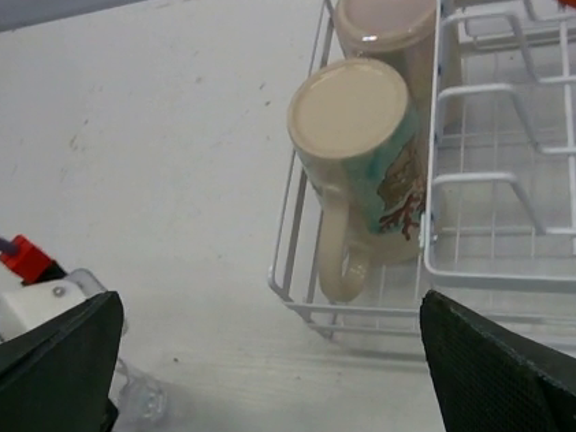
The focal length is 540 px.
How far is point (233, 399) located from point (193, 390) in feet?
0.132

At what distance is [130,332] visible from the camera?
520 mm

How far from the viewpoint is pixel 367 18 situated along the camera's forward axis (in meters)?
0.375

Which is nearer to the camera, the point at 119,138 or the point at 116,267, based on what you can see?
the point at 116,267

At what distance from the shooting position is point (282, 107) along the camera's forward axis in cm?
58.1

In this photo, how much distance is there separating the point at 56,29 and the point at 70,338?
32.02 inches

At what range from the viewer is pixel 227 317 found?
491 millimetres

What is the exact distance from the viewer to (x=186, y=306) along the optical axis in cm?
51.1

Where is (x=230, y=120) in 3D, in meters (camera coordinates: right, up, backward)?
(-0.064, 0.105, -0.598)

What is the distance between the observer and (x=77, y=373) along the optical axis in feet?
0.373

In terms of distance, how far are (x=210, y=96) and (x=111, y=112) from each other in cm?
14.0

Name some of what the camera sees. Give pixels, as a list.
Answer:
- white wire dish rack (563, 238)

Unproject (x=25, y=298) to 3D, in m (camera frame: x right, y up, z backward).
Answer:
(-0.137, -0.043, -0.274)

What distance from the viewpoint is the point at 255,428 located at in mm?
438

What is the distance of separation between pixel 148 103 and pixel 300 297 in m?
0.332

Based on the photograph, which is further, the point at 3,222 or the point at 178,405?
the point at 3,222

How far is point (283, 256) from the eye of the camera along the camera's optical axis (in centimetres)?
49.8

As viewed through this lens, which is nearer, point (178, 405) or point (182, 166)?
point (178, 405)
